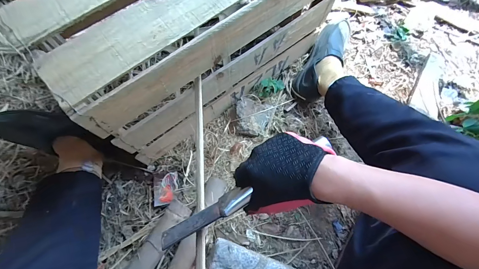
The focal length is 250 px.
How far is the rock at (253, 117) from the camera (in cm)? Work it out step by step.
Edges: (235, 110), (275, 110)
True size ≈ 10.7 cm
Size in pixels = 275 - 235 = 40 px
Distance = focal length * true size / size in pixels = 250 * 10.7 / 40 = 66.9 cm
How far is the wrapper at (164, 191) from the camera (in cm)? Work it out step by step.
Edges: (163, 172), (163, 206)
True size ≈ 8.7 cm
Size in pixels = 206 - 172 = 34 px
Distance = focal length * true size / size in pixels = 250 * 8.7 / 34 = 64.0 cm
